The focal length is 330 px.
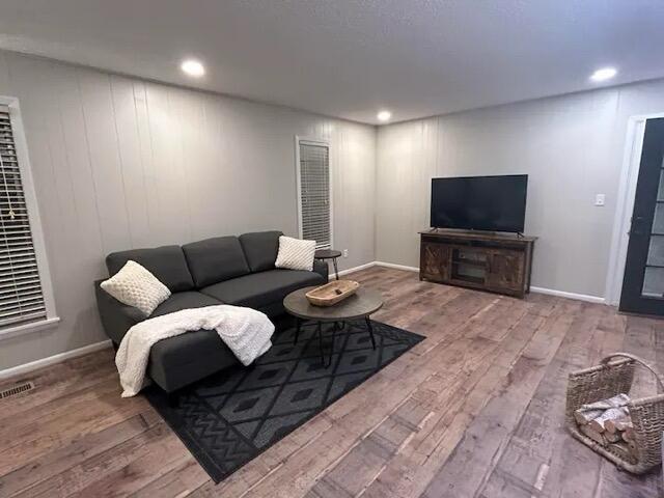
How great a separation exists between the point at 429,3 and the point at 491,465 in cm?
251

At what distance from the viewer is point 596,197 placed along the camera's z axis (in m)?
3.76

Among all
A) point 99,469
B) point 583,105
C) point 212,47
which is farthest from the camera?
point 583,105

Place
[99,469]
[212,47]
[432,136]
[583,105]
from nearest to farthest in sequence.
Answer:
[99,469], [212,47], [583,105], [432,136]

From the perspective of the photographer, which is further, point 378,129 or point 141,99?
point 378,129

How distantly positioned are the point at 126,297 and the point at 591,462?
312cm

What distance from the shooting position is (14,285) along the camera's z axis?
2561 mm

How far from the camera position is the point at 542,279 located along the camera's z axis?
168 inches

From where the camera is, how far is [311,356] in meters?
2.80

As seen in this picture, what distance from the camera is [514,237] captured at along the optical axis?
4.25 metres

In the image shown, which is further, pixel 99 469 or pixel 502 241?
pixel 502 241

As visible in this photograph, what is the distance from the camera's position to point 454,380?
2430 mm

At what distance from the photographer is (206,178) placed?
3.63 m

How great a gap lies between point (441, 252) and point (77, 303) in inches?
165

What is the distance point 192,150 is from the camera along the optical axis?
3482 mm

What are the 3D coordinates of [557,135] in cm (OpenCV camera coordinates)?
(268, -135, 393)

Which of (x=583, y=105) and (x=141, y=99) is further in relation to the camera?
(x=583, y=105)

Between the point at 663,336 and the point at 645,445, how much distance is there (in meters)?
2.16

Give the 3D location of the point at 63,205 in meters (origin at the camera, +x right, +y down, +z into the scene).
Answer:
(-2.23, -0.36, 2.76)

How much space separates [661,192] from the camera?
337 centimetres

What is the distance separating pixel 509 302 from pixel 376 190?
2819 mm

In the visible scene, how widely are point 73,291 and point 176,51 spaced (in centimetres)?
216

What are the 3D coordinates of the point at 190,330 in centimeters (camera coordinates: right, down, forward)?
(-95, 55, 222)
